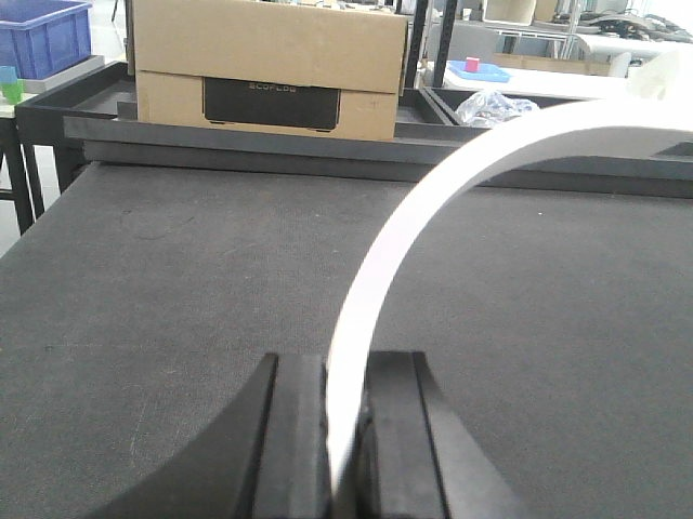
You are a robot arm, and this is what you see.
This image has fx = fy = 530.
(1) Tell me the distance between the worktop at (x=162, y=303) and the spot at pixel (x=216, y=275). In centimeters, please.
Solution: 8.2
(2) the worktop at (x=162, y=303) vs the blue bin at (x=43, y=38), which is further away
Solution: blue bin
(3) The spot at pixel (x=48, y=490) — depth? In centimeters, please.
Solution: 40.5
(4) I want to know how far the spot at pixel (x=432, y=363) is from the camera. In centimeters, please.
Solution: 57.1
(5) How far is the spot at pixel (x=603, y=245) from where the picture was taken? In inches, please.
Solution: 33.8
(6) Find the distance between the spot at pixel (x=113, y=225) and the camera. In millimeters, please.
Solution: 777
